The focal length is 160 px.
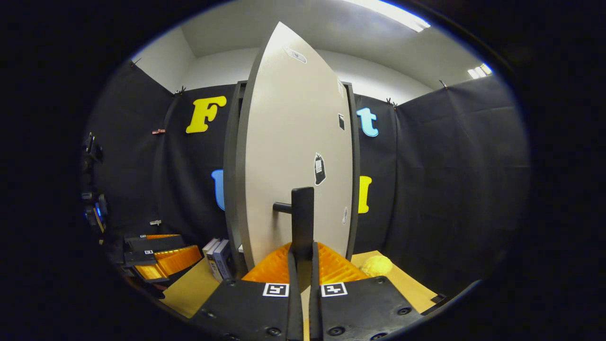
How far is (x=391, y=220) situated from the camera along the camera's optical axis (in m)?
1.208

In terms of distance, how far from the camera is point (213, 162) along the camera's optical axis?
854 mm

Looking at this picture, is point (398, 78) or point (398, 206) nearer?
point (398, 206)

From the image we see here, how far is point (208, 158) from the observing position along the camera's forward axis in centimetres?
84.8

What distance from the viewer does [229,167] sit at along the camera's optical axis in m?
0.426

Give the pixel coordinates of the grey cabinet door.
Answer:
(296, 156)

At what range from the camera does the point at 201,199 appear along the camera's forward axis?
82.2 centimetres

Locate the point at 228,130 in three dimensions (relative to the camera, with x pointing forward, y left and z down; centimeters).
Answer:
(41.3, 23.8, -15.3)

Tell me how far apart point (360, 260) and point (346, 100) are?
101.1cm

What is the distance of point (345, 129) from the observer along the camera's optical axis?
0.394 meters

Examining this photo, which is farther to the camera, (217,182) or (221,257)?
(217,182)

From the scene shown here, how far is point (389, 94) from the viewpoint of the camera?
145.1 cm

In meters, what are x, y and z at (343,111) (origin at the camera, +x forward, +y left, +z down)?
(0.393, -0.112, -0.204)

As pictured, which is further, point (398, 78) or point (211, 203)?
point (398, 78)

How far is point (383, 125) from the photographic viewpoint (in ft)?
3.964

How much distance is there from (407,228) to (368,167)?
0.721 metres

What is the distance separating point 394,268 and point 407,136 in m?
1.216

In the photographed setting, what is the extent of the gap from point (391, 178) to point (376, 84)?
1.385 metres
